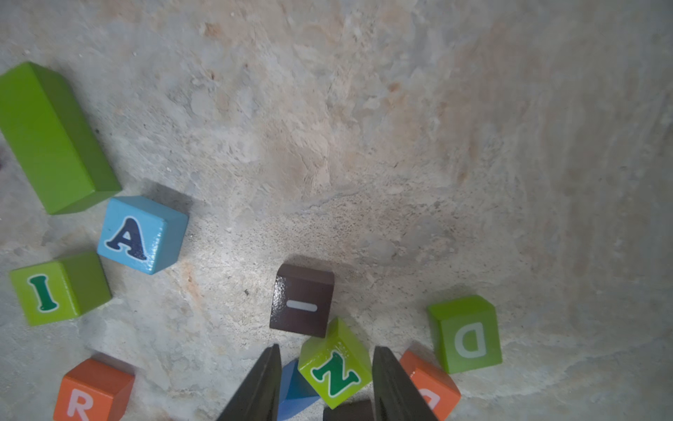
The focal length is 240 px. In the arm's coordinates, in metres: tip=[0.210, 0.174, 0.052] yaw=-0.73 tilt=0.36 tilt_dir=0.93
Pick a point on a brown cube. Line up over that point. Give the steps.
Brown cube: at (305, 287)
Where the gripper would land: (330, 322)
Offset right in the image ≈ -0.013 m
Offset up in the image ≈ 0.018 m
Image right, in the arm's axes = (cos(yaw), sin(yaw)) = (cos(-0.73), sin(-0.73)) = (0.745, -0.667)
Image up, in the arm's axes = (-sin(yaw), cos(yaw)) = (0.667, 0.745)
Move = offset right × image right + offset up × image up = -0.013 × (0.745, -0.667) + 0.018 × (0.667, 0.745) = (0.002, 0.022) m
Target = tip + move = (0.210, 0.174) + (0.002, 0.022) = (0.212, 0.196) m
Distance to move = √(0.002² + 0.022²) = 0.022 m
Already lined up (within 0.02 m)? 0.022 ≥ 0.02, so no
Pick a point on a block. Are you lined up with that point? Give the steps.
Block: at (50, 138)
Where the gripper would land: (330, 322)
Offset right in the image ≈ -0.136 m
Offset up in the image ≈ 0.085 m
Image right, in the arm's axes = (cos(yaw), sin(yaw)) = (cos(-0.73), sin(-0.73)) = (0.745, -0.667)
Image up, in the arm's axes = (-sin(yaw), cos(yaw)) = (0.667, 0.745)
Move = offset right × image right + offset up × image up = -0.136 × (0.745, -0.667) + 0.085 × (0.667, 0.745) = (-0.045, 0.154) m
Target = tip + move = (0.210, 0.174) + (-0.045, 0.154) = (0.165, 0.328) m
Distance to move = √((-0.045)² + 0.154²) = 0.160 m
Lined up (within 0.02 m)? 0.160 ≥ 0.02, so no
